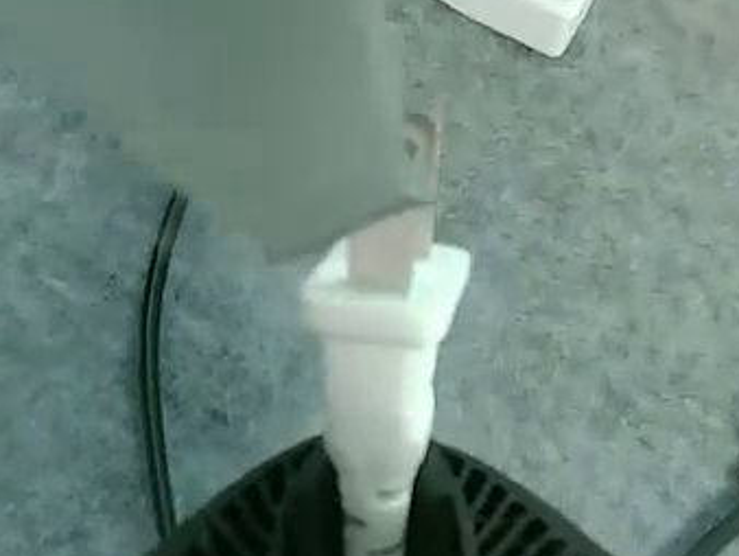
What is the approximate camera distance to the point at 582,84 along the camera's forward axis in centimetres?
29.7

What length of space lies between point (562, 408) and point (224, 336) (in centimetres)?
8.6

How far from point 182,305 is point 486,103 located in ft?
0.353

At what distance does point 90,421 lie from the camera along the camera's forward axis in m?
0.224

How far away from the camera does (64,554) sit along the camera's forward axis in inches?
8.31

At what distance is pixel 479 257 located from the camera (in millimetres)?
262

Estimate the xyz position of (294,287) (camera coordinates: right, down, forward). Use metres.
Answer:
(-0.019, 0.002, 0.248)

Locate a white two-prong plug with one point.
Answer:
[377,346]

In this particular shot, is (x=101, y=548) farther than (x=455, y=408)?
No

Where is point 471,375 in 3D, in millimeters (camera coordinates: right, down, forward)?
(25, 24, 245)

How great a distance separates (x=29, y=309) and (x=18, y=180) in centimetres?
3.5

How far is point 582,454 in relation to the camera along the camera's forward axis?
0.240 meters

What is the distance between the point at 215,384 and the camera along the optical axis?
23.3 cm

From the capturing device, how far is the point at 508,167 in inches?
10.91

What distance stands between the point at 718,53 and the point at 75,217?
0.205 metres

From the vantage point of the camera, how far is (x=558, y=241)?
0.269m

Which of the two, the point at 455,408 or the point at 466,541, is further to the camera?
the point at 455,408

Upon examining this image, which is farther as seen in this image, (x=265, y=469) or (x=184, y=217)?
(x=184, y=217)
